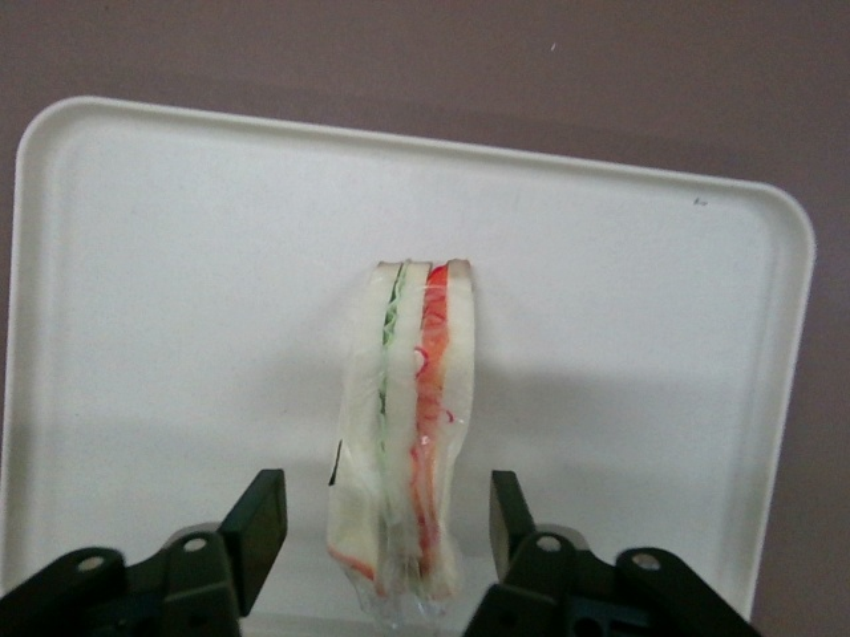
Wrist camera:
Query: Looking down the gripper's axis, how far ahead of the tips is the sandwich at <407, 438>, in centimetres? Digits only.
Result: 2.4
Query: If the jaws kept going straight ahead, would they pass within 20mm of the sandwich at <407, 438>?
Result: yes
